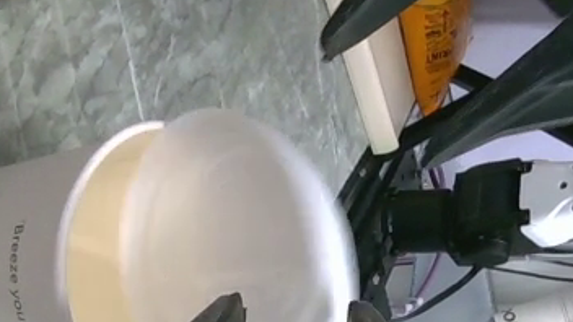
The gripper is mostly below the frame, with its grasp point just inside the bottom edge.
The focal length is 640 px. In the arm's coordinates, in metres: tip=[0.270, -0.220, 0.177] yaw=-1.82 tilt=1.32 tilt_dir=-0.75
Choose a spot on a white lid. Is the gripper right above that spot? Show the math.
White lid: pixel (235, 215)
Going straight down, the gripper lands at: (109, 311)
Gap right in the picture ~ 0.008 m
Gap up in the picture ~ 0.026 m
Picture right, in the arm's axes = (cos(yaw), sin(yaw)) = (cos(-1.82), sin(-1.82)) = (-0.247, -0.969)
Picture up, in the arm's axes = (-sin(yaw), cos(yaw)) = (0.969, -0.247)
Move = gap right * picture right + gap up * picture up = 0.008 * (-0.247, -0.969) + 0.026 * (0.969, -0.247) = (0.023, -0.014) m
Goal = tip + move = (0.270, -0.220) + (0.023, -0.014) = (0.293, -0.234) m
Length of the move = sqrt(0.023**2 + (-0.014)**2) = 0.027 m
Lined up (within 0.02 m)? 0.027 >= 0.02, so no
